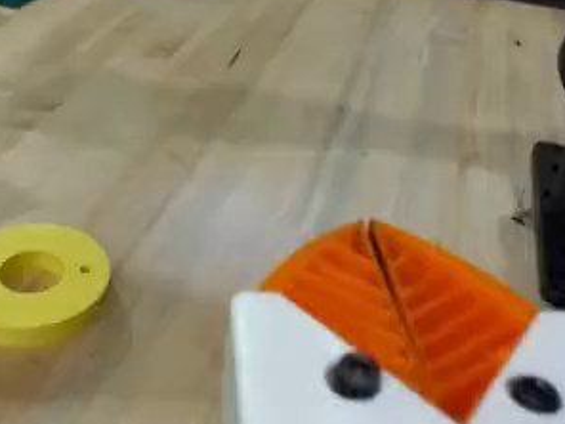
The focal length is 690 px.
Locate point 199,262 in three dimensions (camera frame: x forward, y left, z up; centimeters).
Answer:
(43.3, 5.2, -3.2)

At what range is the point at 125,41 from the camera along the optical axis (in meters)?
0.690

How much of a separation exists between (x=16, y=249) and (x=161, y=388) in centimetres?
12.5

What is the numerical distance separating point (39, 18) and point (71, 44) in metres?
0.077

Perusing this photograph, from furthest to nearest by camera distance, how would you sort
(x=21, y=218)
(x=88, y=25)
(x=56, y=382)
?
(x=88, y=25) → (x=21, y=218) → (x=56, y=382)

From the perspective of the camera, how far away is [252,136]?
0.569 m

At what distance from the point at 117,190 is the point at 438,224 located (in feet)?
0.742

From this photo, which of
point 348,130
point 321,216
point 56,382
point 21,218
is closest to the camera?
point 56,382

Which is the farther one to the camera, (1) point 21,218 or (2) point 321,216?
(2) point 321,216

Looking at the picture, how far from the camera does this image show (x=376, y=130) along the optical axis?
23.68 inches

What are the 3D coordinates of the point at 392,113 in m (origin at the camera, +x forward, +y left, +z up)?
(0.631, -0.096, 0.087)

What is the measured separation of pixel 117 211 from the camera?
1.517 feet

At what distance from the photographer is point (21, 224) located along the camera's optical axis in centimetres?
43.7

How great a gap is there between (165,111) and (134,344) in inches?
10.47

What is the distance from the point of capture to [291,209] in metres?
0.493

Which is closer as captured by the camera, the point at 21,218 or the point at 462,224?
the point at 21,218

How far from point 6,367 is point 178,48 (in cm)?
42.7

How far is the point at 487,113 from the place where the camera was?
0.654 meters

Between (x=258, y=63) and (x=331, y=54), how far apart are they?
0.084 m

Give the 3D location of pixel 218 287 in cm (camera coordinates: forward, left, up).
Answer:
(41.5, 3.9, -4.5)

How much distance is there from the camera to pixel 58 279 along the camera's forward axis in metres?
0.393

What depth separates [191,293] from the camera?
40.9cm

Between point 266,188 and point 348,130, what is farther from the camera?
point 348,130
